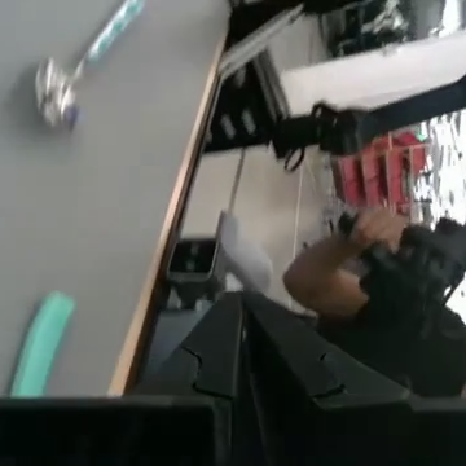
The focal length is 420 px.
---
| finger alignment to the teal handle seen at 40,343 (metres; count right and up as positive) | (-0.104, -0.083) |
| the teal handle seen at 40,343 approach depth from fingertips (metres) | 0.106 |
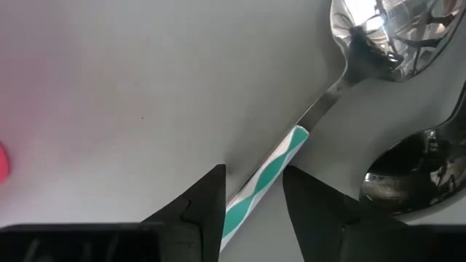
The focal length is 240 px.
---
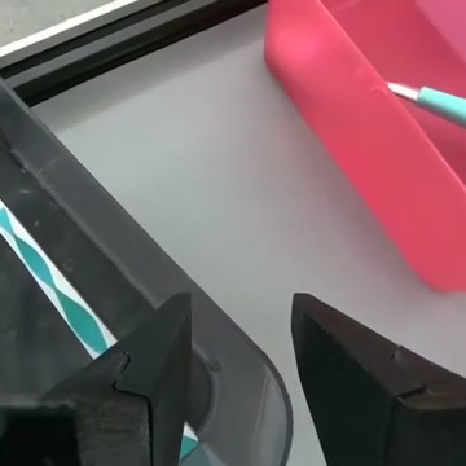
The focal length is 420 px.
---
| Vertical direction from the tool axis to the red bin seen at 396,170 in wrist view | up |
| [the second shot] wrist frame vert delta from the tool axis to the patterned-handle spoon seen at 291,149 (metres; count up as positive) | 0.021 |
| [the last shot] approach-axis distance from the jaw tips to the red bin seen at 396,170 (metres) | 0.079 |
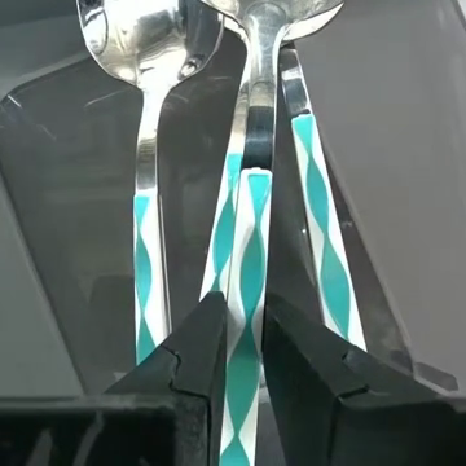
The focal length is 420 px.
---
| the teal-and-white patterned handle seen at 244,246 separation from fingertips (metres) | 0.019 |
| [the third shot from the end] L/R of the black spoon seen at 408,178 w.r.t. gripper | right |
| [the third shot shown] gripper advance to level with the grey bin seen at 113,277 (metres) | 0.078 |
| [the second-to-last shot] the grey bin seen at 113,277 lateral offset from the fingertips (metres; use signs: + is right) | -0.053 |
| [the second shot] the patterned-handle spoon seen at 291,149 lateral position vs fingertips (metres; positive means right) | 0.010 |
